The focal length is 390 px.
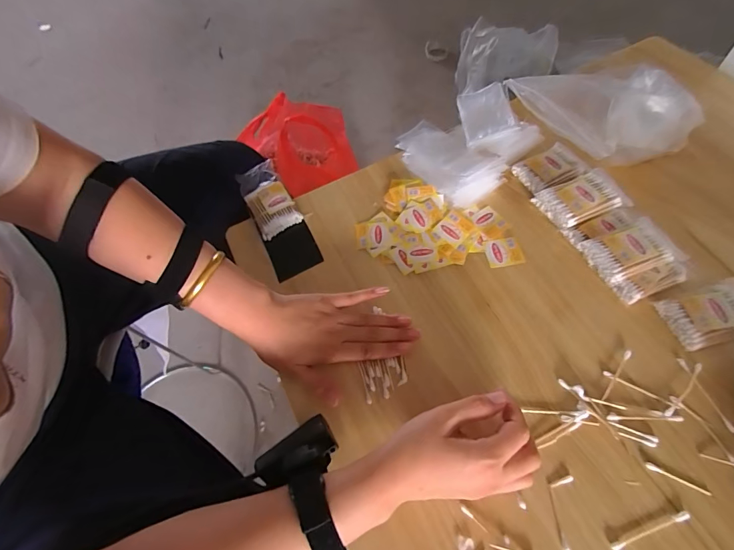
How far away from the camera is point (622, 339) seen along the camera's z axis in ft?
1.362

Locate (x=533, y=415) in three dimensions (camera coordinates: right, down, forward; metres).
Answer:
(0.165, 0.139, 0.385)

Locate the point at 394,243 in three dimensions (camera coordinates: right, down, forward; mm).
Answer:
(36, -40, 500)

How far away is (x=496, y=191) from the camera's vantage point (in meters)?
0.527

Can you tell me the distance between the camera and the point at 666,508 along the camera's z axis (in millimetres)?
337

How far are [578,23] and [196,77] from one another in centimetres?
164.0

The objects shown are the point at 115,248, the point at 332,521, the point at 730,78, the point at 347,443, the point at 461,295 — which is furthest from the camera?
the point at 730,78

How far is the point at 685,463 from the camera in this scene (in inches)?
13.84

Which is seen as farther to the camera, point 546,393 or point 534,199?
point 534,199

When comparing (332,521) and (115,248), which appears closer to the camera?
(332,521)

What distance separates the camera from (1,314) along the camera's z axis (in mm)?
231

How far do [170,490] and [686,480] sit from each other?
0.465 m

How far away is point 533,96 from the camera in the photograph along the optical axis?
0.489 m

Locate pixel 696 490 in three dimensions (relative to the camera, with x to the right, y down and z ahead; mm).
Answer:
(290, 189, 341)

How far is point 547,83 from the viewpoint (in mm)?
495

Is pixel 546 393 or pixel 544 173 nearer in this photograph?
pixel 546 393

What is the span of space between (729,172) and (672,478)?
1.332 feet

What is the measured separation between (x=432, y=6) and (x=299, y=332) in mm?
1874

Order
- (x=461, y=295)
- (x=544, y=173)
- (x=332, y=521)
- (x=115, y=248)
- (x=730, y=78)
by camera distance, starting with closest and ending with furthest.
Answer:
(x=332, y=521) → (x=115, y=248) → (x=461, y=295) → (x=544, y=173) → (x=730, y=78)

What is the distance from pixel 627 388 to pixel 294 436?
0.329 meters

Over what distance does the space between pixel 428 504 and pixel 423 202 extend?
349 mm

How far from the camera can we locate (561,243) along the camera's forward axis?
0.480 metres

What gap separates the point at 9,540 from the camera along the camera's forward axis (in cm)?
31.3
